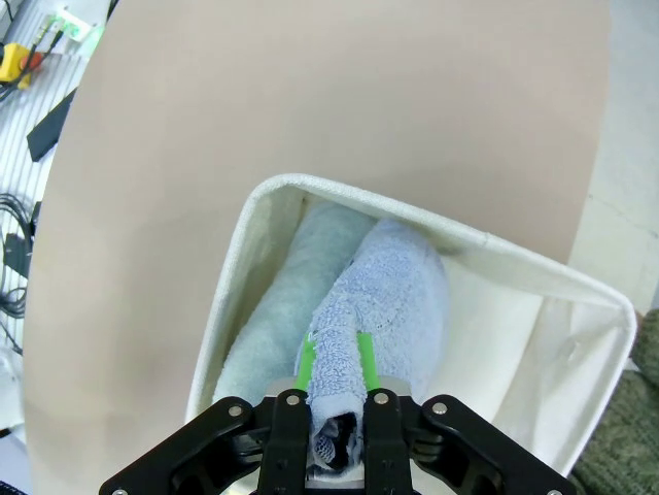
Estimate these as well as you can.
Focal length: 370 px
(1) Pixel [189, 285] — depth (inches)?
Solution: 14.1 in.
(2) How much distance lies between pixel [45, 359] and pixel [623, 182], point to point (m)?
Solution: 1.747 m.
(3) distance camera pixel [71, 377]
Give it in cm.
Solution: 38.2 cm.
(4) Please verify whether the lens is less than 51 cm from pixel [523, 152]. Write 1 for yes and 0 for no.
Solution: 1
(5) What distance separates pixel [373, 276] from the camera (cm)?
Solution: 17.9 cm.
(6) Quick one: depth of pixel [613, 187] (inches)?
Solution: 44.2 in.
